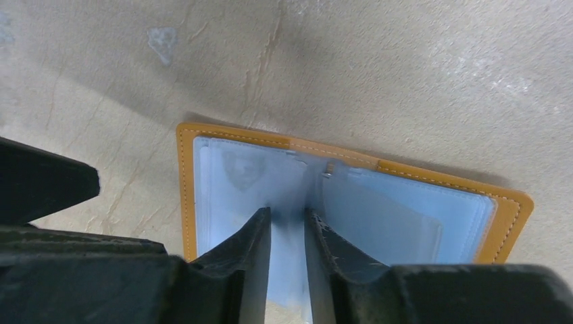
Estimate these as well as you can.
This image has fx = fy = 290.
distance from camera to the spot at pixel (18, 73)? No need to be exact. 0.17 metres
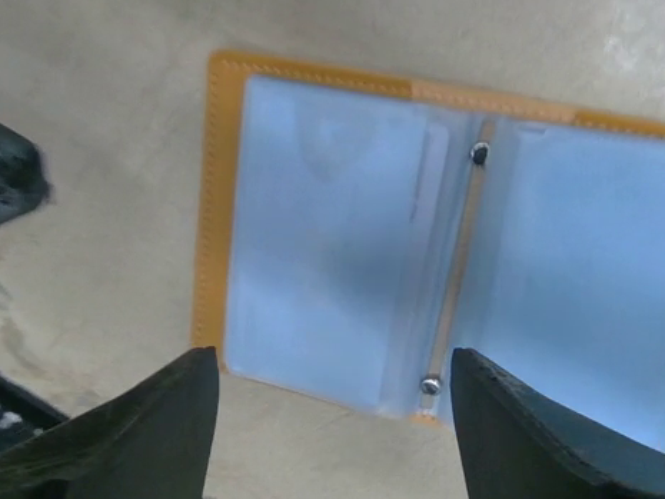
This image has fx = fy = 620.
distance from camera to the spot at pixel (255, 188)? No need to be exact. 0.19 metres
